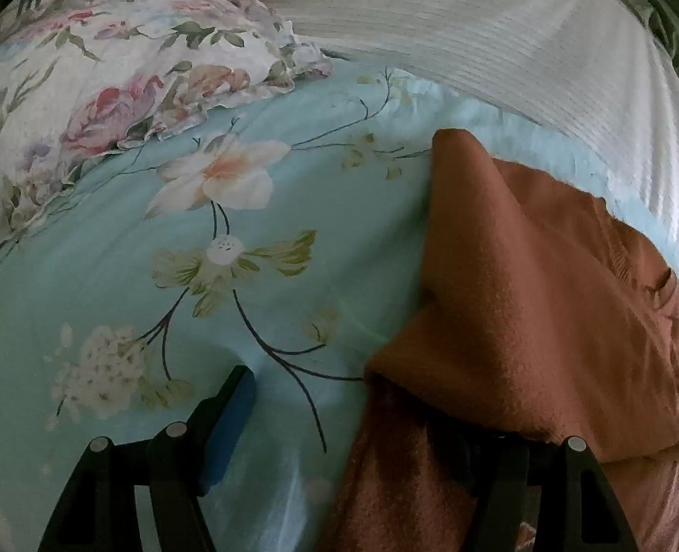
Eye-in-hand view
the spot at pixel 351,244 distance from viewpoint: 15.5 cm
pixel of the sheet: 201,308
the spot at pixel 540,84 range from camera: 25.2 cm
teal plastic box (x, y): no teal plastic box in view
